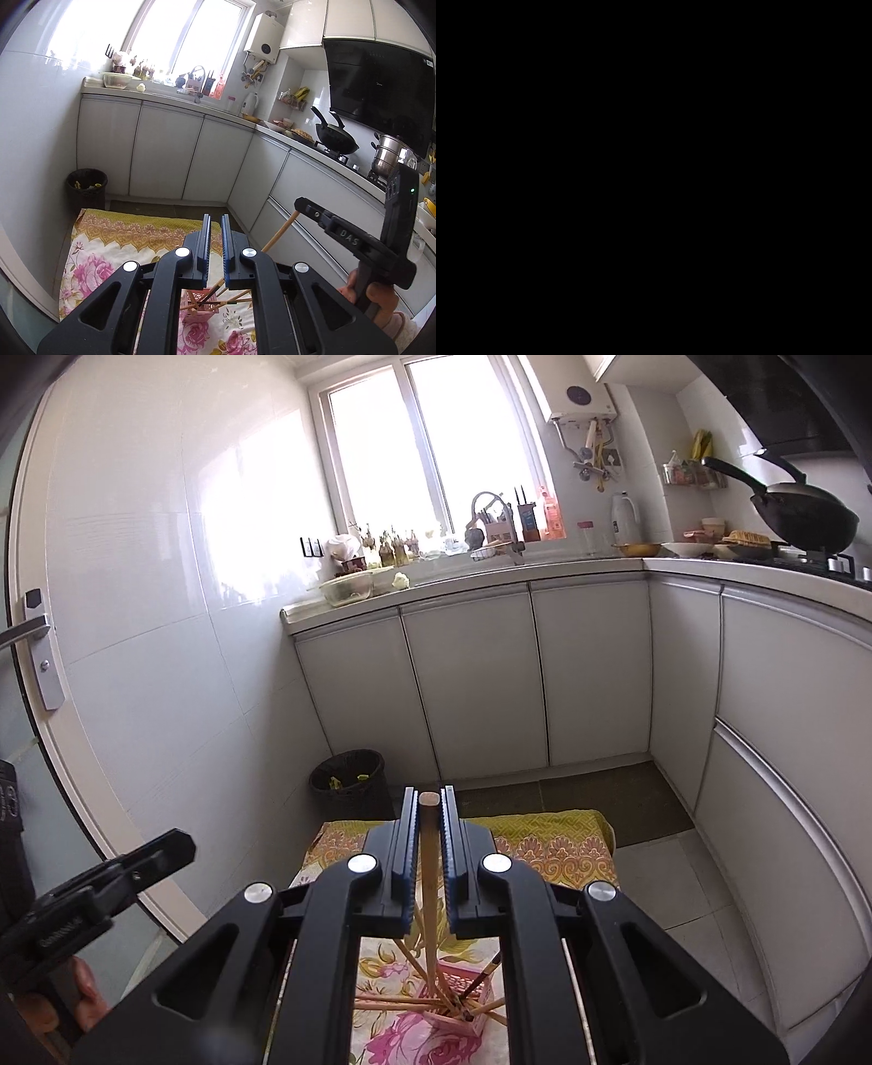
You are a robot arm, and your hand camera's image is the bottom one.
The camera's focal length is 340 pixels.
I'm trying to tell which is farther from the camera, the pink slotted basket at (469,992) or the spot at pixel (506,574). spot at pixel (506,574)
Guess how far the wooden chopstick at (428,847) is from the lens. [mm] 120
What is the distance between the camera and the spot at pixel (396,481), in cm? 139.1
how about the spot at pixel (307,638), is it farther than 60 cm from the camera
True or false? true
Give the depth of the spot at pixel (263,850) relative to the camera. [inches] 30.8
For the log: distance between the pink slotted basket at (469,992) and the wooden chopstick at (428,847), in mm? 307
